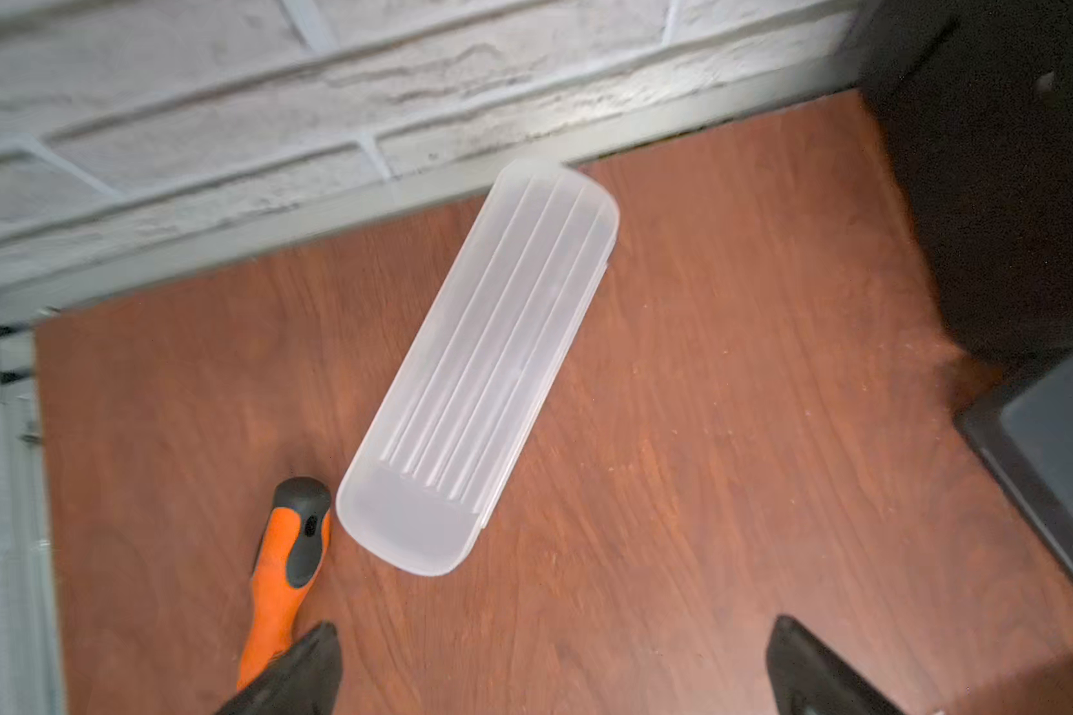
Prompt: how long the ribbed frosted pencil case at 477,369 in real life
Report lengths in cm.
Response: 24.1

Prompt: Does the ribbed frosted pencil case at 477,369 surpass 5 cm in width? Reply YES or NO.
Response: YES.

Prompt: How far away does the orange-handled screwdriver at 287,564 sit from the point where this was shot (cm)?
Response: 21.9

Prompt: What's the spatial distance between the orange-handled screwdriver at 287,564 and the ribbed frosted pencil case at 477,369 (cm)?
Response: 13.3

